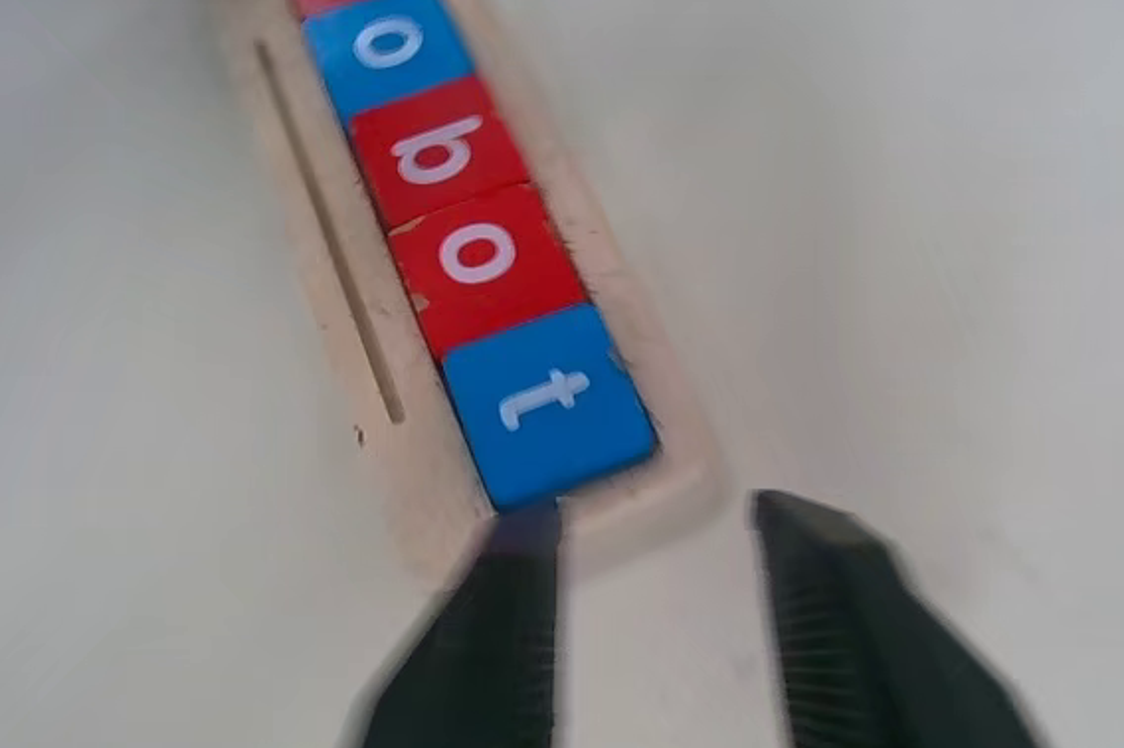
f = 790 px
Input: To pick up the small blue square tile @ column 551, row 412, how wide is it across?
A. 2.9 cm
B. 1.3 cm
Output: A
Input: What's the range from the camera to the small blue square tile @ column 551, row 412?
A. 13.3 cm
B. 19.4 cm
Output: A
